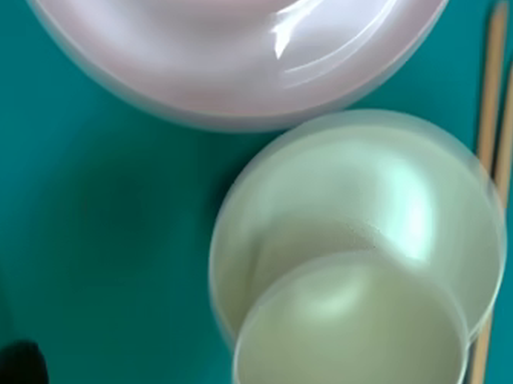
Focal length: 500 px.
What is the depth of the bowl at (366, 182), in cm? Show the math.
True span ≈ 11.3 cm
Edge pixels: (213, 231), (502, 220)
Span in the image = √((502 − 213)² + (231 − 220)²) = 289 px
Distance from the camera = focal length × true span / span in the image = 500 × 11.3 / 289 = 19.6 cm
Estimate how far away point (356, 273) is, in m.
0.225
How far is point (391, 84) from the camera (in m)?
0.227
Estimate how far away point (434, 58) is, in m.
0.226
